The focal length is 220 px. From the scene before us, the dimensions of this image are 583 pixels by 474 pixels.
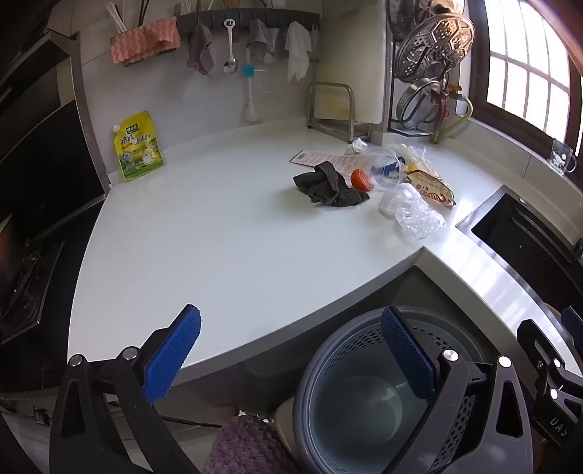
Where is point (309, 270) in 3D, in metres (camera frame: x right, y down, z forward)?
(0.020, 0.029, 0.244)

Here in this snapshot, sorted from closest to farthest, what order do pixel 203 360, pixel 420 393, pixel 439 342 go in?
pixel 420 393 < pixel 203 360 < pixel 439 342

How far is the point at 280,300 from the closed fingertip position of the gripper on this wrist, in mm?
89

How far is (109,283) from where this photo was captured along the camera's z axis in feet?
0.762

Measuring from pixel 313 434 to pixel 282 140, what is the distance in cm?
66.0

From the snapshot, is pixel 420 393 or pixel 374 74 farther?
pixel 374 74

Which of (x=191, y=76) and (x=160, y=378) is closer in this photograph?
(x=160, y=378)

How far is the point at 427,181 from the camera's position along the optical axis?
349mm

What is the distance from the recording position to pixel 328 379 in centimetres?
34.3

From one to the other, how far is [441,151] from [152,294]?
0.830 meters

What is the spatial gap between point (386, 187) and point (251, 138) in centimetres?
45.4

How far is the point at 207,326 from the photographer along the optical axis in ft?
0.642

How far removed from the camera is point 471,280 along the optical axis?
0.214 m

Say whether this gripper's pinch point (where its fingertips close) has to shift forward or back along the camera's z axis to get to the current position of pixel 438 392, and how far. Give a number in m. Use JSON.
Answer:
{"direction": "back", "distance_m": 0.083}

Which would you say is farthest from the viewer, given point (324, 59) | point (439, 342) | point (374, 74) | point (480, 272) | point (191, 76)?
point (324, 59)

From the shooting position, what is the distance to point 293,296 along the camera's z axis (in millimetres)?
220

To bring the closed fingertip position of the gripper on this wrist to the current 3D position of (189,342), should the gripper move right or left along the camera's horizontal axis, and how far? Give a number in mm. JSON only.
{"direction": "left", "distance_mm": 50}

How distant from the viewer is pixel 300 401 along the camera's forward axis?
197 millimetres

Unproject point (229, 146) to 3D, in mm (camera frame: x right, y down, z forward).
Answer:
(-184, -288, 593)

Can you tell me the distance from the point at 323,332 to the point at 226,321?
0.132 m

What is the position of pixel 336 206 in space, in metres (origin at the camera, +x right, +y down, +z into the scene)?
(0.068, -0.057, 0.333)

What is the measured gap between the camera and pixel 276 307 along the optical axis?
21.2cm

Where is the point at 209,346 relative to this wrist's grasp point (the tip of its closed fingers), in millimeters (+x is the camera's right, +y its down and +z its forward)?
(-75, 59, 50)

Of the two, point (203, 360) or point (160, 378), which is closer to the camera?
point (160, 378)

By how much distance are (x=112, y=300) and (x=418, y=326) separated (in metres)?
0.426

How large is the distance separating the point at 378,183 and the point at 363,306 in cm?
23.0

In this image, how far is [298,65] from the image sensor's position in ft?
1.585
